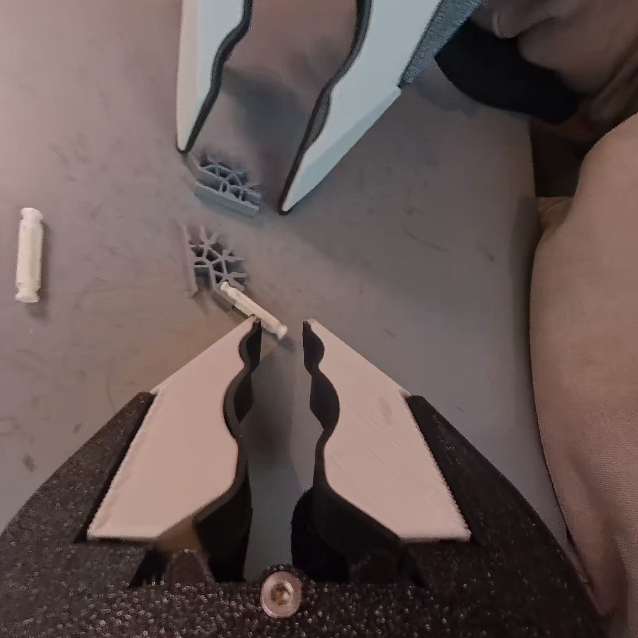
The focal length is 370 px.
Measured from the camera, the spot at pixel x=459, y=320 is 219 mm away.
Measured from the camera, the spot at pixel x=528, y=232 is 280 mm away.
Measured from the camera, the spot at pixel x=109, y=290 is 133 mm away.
